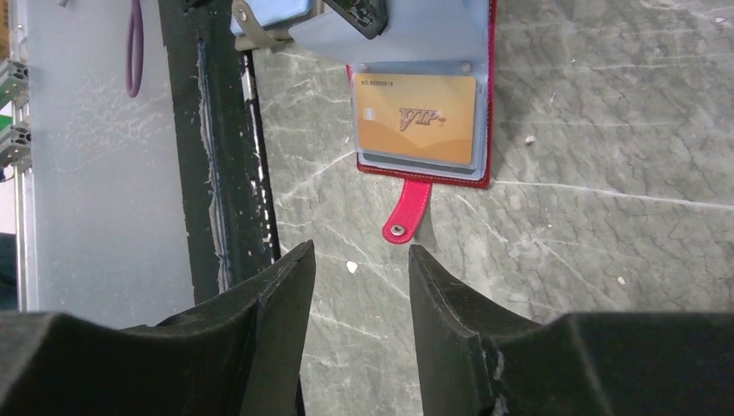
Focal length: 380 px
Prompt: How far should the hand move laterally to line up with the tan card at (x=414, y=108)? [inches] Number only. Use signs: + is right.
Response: +1.3

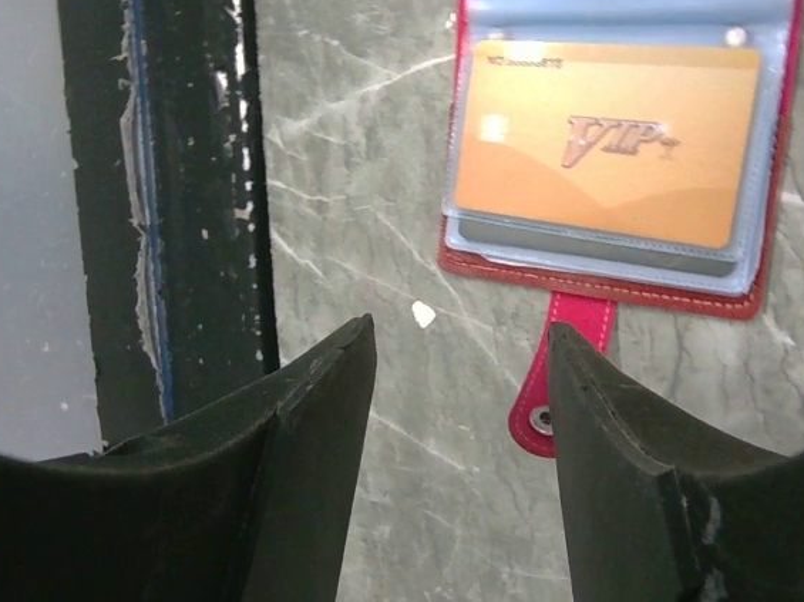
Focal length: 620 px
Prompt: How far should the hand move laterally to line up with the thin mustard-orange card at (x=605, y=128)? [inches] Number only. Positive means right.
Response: +1.7

